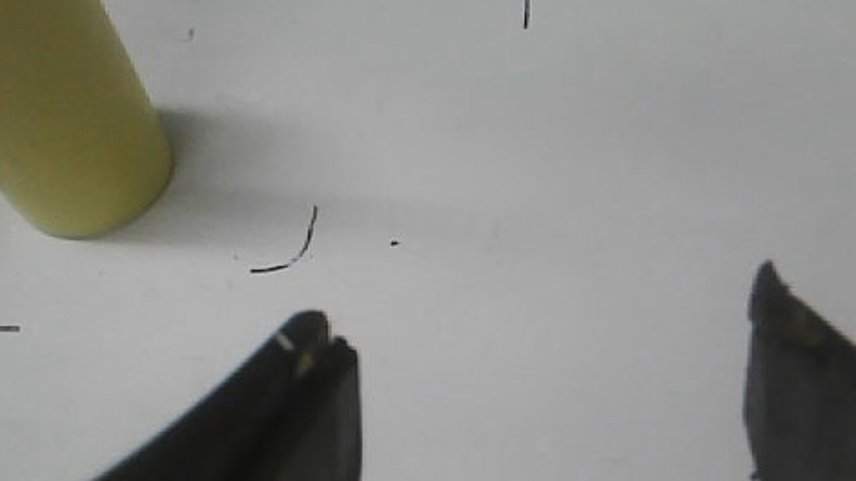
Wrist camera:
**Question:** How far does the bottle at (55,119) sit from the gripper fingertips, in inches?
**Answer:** Around 9.6in

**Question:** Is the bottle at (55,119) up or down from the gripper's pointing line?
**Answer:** Down

